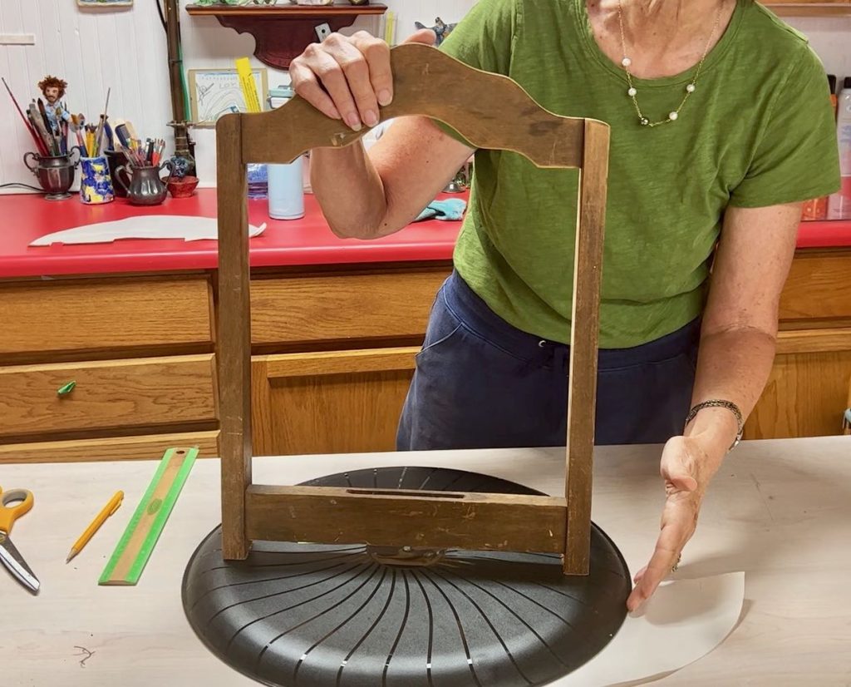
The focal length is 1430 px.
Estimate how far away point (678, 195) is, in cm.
172.2
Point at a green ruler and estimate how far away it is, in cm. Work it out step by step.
Pixel: (149, 518)
Endpoints: (115, 583), (186, 448)
Span in the image = sqrt((186 - 115)**2 + (583 - 448)**2) = 153 px
Real span ~ 16.6 cm
Distance from the camera = focal length * real span / span in the image = 1430 * 16.6 / 153 = 155.2 cm
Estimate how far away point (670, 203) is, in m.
1.723
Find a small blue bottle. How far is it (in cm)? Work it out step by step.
Pixel: (287, 190)
Endpoints: (285, 219), (287, 165)
Span in the image = sqrt((287 - 285)**2 + (219 - 165)**2) = 54 px
Real span ~ 9.8 cm
Distance from the camera = focal length * real span / span in the image = 1430 * 9.8 / 54 = 259.5 cm
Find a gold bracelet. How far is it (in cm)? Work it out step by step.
Pixel: (720, 405)
Endpoints: (695, 405), (744, 427)
Span in the image = sqrt((744 - 695)**2 + (427 - 405)**2) = 54 px
Real span ~ 6.1 cm
Distance from the camera = focal length * real span / span in the image = 1430 * 6.1 / 54 = 161.5 cm
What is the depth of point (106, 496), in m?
1.601
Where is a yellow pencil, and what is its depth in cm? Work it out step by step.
Pixel: (96, 523)
Endpoints: (66, 562), (122, 491)
Span in the image = sqrt((122 - 66)**2 + (562 - 491)**2) = 90 px
Real span ~ 9.9 cm
Distance from the camera = focal length * real span / span in the image = 1430 * 9.9 / 90 = 157.3 cm
